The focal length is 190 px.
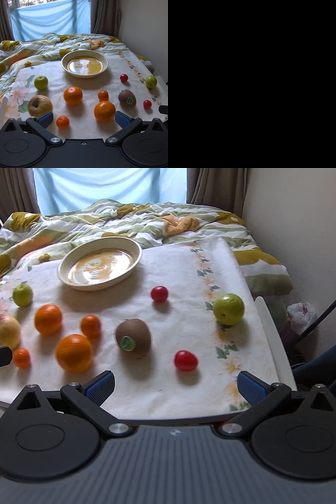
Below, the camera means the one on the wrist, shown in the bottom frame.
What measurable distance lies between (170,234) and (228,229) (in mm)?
329

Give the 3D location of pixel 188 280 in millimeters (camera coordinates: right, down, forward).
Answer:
(42, -116, 388)

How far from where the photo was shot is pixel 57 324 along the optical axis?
30.0 cm

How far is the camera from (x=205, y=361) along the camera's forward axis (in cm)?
28.5

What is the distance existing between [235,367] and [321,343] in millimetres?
655

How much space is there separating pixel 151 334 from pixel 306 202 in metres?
0.890

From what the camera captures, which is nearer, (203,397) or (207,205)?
(203,397)

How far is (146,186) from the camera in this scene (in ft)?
3.975

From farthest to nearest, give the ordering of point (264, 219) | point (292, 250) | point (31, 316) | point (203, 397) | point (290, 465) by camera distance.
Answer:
point (264, 219) → point (292, 250) → point (31, 316) → point (203, 397) → point (290, 465)

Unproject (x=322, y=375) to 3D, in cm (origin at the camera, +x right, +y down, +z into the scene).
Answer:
(36.3, 9.8, 34.1)

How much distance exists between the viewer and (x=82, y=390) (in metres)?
0.092

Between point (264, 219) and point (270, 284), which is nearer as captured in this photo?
point (270, 284)

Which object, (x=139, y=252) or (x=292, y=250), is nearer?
(x=139, y=252)

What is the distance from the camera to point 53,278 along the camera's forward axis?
0.402 metres

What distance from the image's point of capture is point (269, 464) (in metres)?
0.038

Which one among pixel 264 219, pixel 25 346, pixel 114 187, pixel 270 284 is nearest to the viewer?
pixel 25 346

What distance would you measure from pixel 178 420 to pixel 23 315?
0.379 m

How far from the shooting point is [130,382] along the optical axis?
26.5 centimetres

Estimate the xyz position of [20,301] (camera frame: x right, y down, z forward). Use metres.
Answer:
(-0.323, -0.071, 0.325)

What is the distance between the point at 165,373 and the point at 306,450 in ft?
0.790

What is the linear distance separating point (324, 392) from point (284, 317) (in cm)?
72.9

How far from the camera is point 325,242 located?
0.508 metres

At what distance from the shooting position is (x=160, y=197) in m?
1.308
